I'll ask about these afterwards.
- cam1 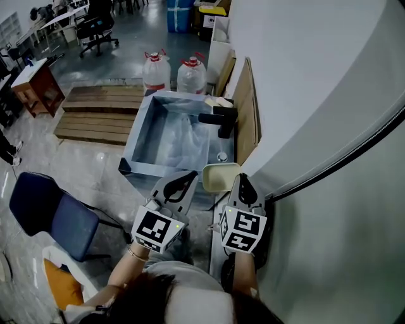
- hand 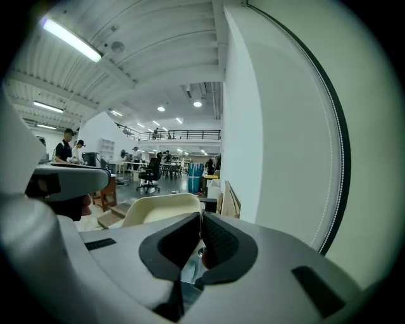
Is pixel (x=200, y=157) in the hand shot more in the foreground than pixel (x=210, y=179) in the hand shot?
No.

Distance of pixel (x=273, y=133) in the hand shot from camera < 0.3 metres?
Yes.

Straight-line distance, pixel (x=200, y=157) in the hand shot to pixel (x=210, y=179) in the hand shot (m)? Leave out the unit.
2.50

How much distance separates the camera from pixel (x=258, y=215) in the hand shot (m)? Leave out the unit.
0.13

